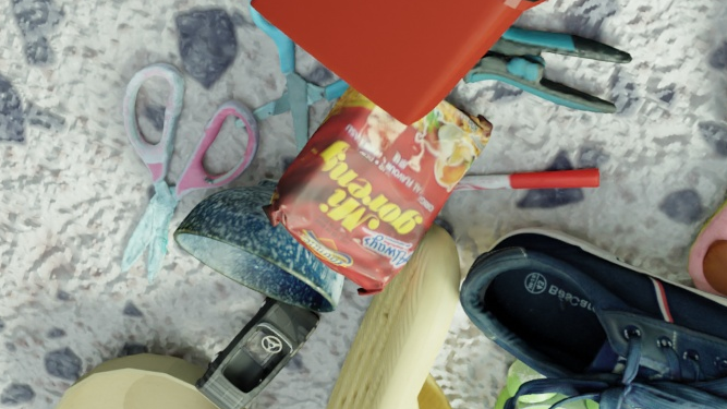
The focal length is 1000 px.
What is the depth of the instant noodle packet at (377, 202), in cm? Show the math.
Edges: (447, 100), (333, 269)
Actual size ≈ 12.4 cm
Size in pixels = √((447 − 333)² + (269 − 100)²) = 204 px
Depth = focal length × actual size / size in pixels = 1000 × 12.4 / 204 = 60.8 cm
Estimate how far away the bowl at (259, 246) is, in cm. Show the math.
Edges: (194, 206), (338, 302)
Actual size ≈ 11.3 cm
Size in pixels = √((338 − 194)² + (302 − 206)²) = 173 px
Depth = focal length × actual size / size in pixels = 1000 × 11.3 / 173 = 65.3 cm
